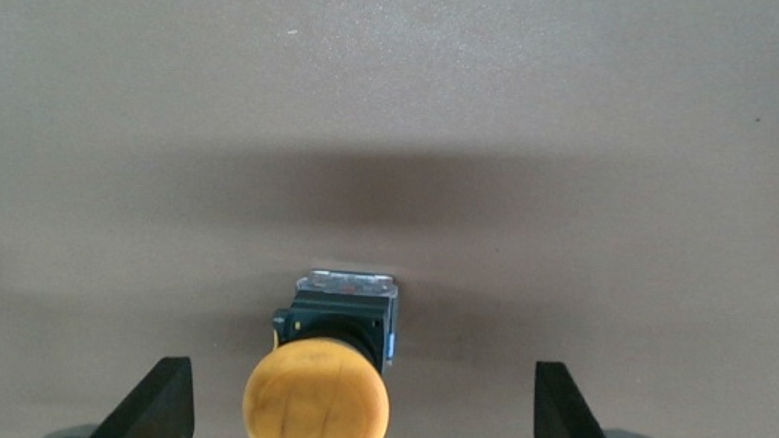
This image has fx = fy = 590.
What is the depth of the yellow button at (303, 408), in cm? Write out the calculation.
True size ≈ 3.7 cm
Edges: (243, 408), (387, 408)
Size in the image = 387 - 243 = 144 px
Depth = focal length * true size / size in the image = 590 * 3.7 / 144 = 15.2 cm
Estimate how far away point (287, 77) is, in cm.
21.6
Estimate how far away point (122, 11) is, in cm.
21.4
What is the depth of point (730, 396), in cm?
22.8
